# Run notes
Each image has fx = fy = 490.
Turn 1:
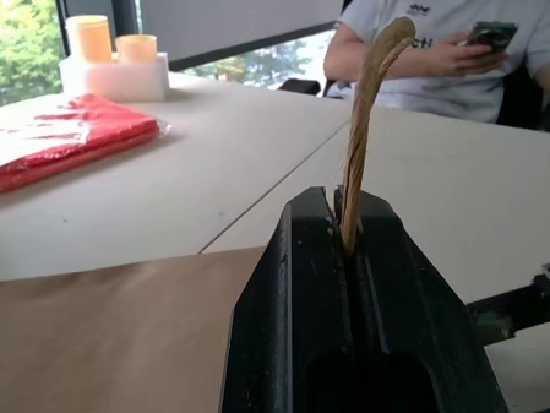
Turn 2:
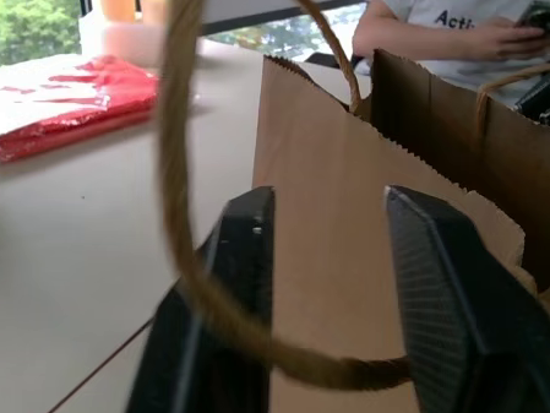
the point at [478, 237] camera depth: 0.074 meters
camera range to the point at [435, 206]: 0.082 meters
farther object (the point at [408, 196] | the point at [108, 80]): the point at [108, 80]
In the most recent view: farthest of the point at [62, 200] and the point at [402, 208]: the point at [62, 200]
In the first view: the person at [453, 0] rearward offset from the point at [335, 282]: 0.933 meters
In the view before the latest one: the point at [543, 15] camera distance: 0.979 meters
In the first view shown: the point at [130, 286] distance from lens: 0.315 meters
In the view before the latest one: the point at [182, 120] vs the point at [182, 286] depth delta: 0.319 meters
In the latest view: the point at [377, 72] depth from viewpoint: 0.204 meters
